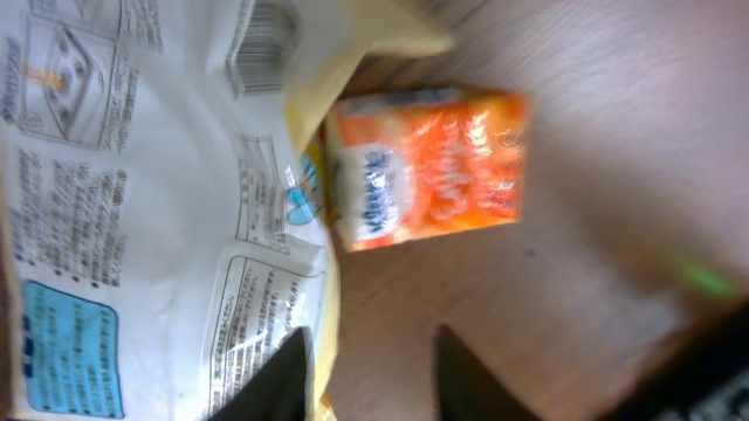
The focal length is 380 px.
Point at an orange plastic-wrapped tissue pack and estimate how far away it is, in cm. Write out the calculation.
Position in the image: (427, 145)
Opposite edges: (423, 92), (440, 234)
Apparent size = √((440 − 423)² + (234 − 92)²) = 143 px
Real size ≈ 5.8 cm
Distance from the camera = focal length × real size ÷ apparent size = 380 × 5.8 ÷ 143 = 15.4 cm
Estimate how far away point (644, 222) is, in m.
0.22
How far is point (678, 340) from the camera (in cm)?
28.4
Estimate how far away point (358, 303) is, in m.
0.19
